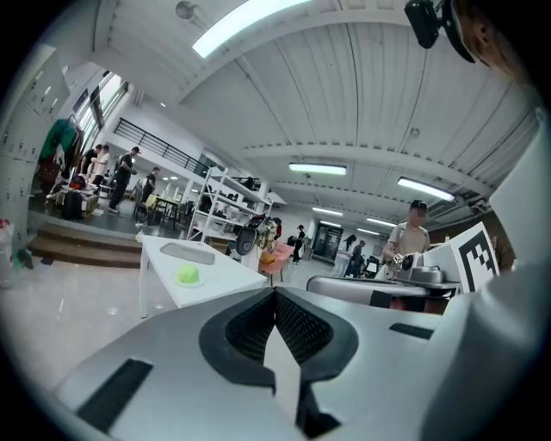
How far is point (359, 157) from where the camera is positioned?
1.851m

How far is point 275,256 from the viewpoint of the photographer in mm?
2657

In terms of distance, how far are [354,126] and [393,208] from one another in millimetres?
3282

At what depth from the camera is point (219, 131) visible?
2.413 meters

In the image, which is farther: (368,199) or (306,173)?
(368,199)

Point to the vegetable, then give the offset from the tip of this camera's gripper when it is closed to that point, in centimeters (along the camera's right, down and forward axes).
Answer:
[188, 274], offset (-37.5, 17.0, 35.9)

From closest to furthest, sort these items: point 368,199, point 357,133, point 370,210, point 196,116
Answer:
1. point 357,133
2. point 196,116
3. point 368,199
4. point 370,210

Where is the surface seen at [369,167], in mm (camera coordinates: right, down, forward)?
(1952, -1114, 2220)

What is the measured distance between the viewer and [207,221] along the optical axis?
2.262m

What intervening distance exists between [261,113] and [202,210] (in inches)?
85.99

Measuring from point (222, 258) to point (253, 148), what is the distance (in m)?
2.824

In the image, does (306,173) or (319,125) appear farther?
(306,173)

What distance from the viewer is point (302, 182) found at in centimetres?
402.0

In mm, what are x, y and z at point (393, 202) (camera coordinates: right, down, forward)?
(3433, -540, 2967)

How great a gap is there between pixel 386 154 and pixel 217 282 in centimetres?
273.5

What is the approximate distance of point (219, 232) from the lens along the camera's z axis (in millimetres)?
2604

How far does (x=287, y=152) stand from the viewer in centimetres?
244.6

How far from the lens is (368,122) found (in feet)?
4.352
